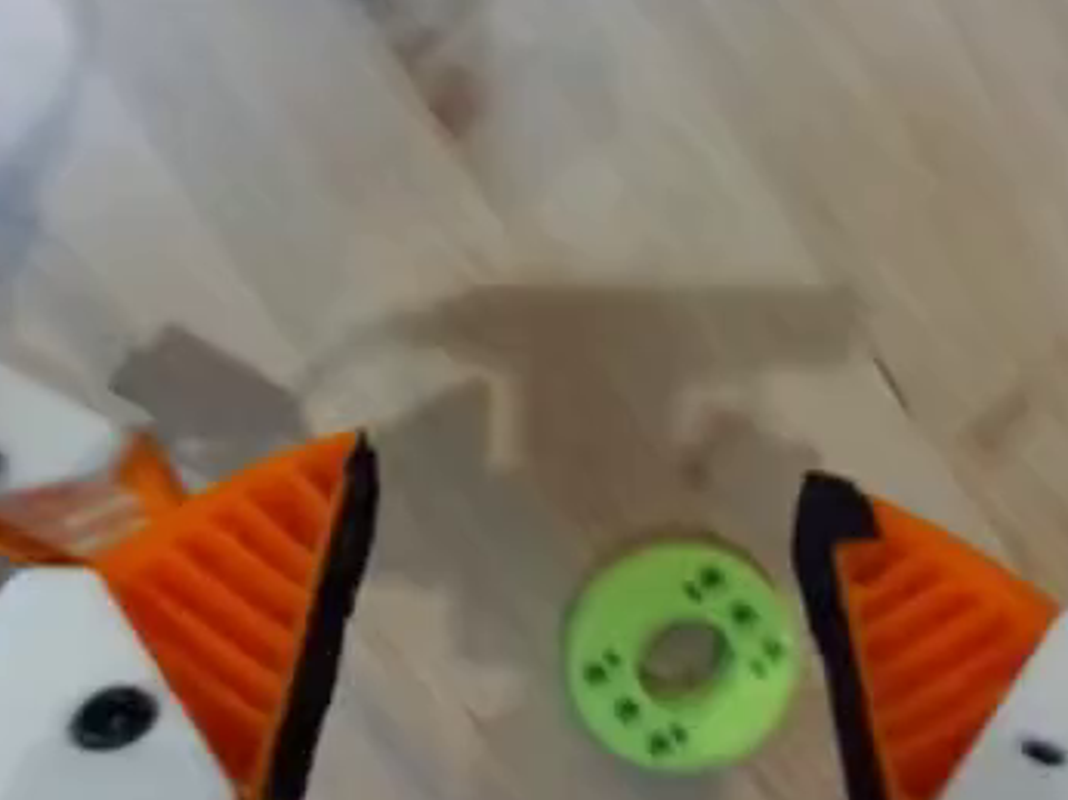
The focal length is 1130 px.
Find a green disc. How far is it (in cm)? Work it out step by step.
Location: (680, 628)
Endpoints: (566, 656), (797, 656)
Size in pixels = 797 − 566 = 231 px
True size ≈ 8.8 cm
Depth = focal length × true size ÷ size in pixels = 1130 × 8.8 ÷ 231 = 43.0 cm
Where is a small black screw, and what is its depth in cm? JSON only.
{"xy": [115, 711], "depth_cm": 14.0}
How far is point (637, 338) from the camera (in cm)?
43.5
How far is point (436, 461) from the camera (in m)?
0.43
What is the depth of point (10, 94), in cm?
40.9
